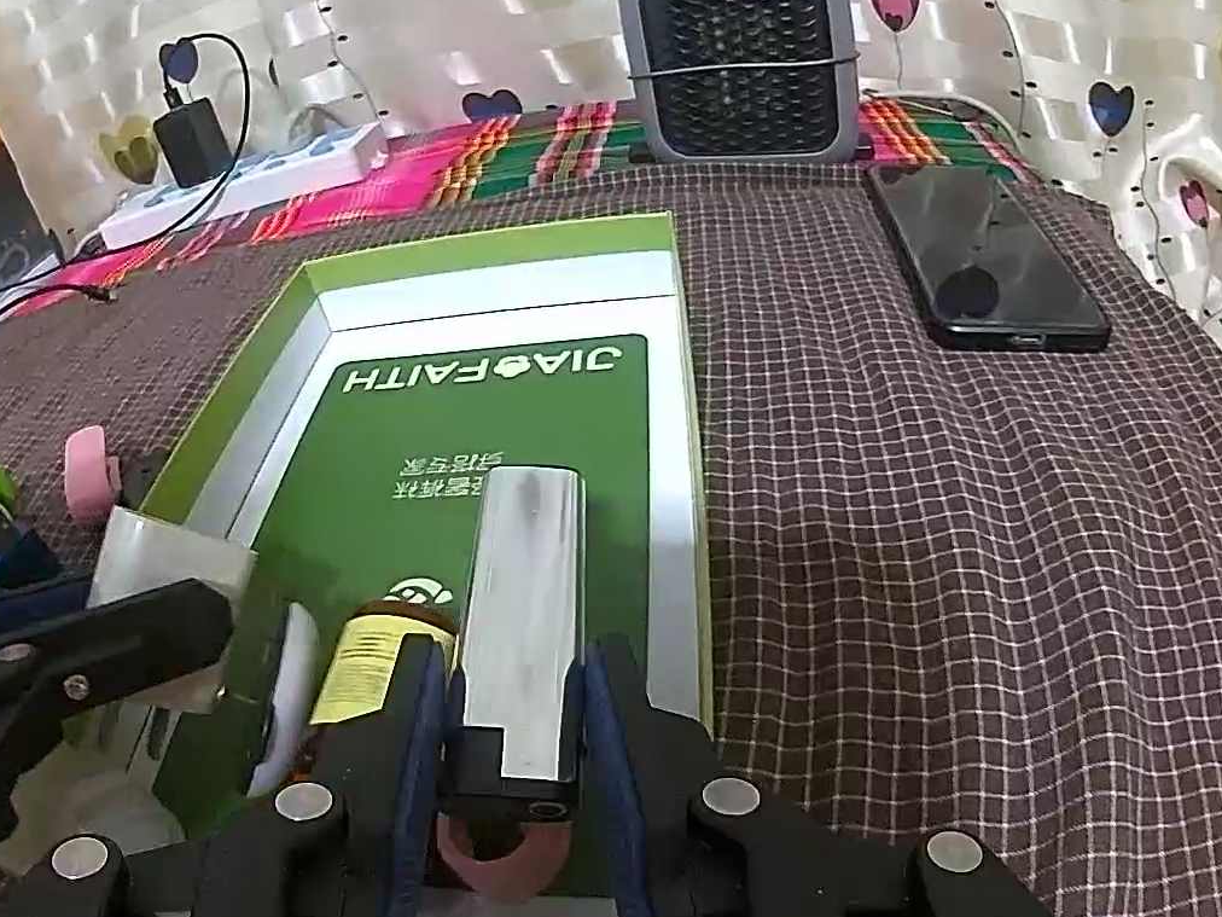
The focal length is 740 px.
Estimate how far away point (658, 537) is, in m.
0.18
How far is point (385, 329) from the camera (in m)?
0.29
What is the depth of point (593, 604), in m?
0.17
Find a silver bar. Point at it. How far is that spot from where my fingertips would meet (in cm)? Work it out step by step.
Where the fingertips would meet: pixel (512, 674), depth ≈ 12.9 cm
Silver bar: pixel (527, 567), depth ≈ 13.8 cm
Forward = object depth - fingertip depth = 13.8 - 12.9 = 0.9 cm
Right of the fingertips ≈ 0.3 cm
Down from the fingertips ≈ -1.8 cm
Straight-line distance = sqrt(forward^2 + right^2 + down^2) = sqrt(0.9^2 + 0.3^2 + (-1.8)^2) = 2.0 cm
